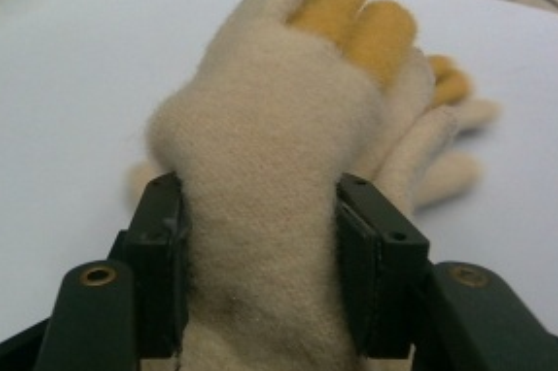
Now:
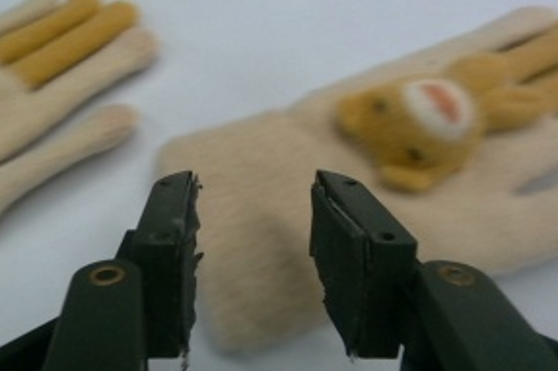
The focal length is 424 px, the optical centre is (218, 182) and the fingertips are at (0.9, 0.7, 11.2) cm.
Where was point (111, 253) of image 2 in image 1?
[103, 254]
